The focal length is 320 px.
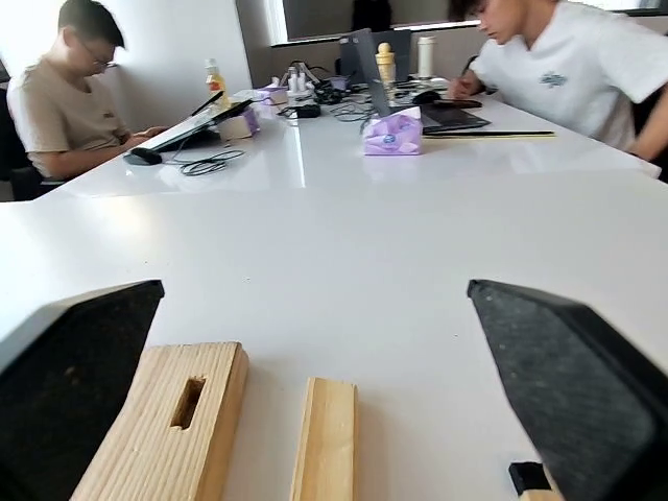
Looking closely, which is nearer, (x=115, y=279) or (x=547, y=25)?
(x=115, y=279)

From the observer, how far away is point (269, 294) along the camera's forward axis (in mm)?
335

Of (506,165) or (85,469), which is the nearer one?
(85,469)

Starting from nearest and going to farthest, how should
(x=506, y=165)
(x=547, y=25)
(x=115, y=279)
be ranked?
1. (x=115, y=279)
2. (x=506, y=165)
3. (x=547, y=25)

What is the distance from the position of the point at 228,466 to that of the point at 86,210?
1.848 feet

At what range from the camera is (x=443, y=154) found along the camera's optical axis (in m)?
0.65

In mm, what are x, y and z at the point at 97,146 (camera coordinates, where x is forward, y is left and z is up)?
(1198, 857, 464)

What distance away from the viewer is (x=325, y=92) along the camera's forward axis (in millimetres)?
1204

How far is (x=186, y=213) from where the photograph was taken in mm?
521

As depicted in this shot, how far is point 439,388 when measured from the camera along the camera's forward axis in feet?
0.76

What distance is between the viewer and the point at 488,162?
589 millimetres

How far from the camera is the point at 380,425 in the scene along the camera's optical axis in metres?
0.21

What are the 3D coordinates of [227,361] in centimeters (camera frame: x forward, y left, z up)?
(23.4, 7.2, -6.8)

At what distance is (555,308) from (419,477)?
6.68 inches

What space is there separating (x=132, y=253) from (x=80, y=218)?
0.642 feet

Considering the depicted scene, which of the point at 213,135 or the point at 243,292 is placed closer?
the point at 243,292

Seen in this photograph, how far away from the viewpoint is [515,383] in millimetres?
72

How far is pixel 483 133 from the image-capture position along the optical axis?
742mm

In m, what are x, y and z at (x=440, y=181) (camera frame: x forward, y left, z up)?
(0.536, -0.196, 0.150)

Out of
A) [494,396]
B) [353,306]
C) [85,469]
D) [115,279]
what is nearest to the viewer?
[85,469]

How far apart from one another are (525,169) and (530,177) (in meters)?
0.04

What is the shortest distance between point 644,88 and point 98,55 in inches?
60.37

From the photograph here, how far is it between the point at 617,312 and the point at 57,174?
1424 millimetres
